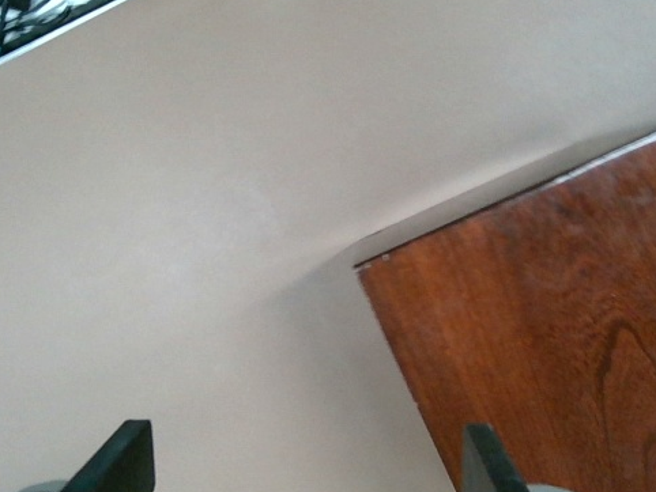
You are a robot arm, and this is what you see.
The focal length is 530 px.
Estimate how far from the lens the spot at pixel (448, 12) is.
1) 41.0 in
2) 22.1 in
2
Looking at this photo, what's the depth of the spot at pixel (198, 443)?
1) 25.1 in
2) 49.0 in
1
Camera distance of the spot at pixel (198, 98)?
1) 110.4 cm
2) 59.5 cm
2
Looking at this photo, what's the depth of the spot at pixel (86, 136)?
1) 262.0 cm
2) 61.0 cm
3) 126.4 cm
2
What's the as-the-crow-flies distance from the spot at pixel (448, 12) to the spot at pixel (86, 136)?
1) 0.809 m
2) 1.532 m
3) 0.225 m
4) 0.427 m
4
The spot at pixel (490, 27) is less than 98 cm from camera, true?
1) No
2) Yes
2
